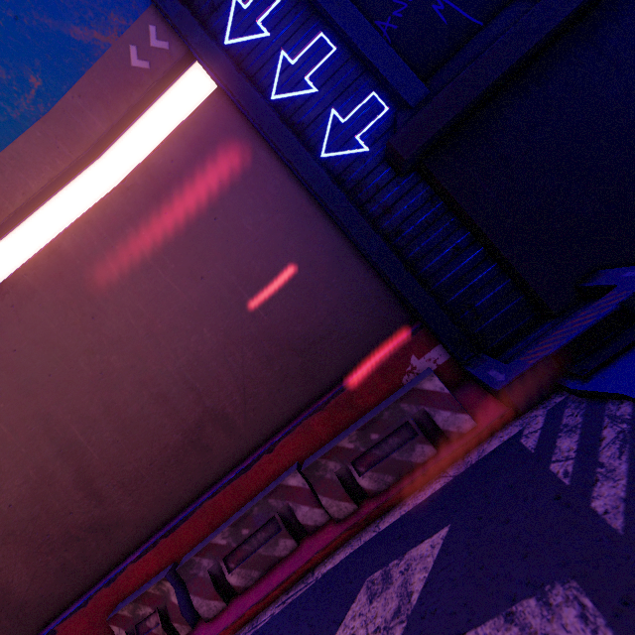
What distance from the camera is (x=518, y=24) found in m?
4.68

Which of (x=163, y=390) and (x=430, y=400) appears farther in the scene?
(x=163, y=390)

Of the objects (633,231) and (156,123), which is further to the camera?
(156,123)

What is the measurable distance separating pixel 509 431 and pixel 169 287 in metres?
6.61

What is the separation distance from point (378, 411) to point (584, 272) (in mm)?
3944

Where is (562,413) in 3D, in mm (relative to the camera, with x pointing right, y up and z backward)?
(2771, -1085, -3598)

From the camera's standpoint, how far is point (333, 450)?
474cm

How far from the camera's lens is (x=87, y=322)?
686cm

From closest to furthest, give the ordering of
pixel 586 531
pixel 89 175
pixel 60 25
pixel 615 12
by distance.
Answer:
pixel 586 531 → pixel 615 12 → pixel 60 25 → pixel 89 175

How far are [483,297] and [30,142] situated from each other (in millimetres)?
9322

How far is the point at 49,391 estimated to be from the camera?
22.4 ft

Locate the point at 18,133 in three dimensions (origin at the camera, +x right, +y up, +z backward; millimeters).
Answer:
(-5970, 3673, -6336)

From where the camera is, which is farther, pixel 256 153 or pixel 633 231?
pixel 256 153

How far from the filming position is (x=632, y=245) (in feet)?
16.0

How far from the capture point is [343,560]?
161 inches

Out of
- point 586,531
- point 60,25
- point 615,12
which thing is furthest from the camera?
point 60,25

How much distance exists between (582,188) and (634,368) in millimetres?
3163

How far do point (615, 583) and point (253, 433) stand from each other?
225 inches

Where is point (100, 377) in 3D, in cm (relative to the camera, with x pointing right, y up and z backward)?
(-465, -129, -682)

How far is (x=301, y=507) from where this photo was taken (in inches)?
195

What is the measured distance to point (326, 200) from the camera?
5.67 meters

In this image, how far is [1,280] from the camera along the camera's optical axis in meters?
7.31

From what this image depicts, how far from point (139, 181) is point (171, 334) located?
3379 millimetres
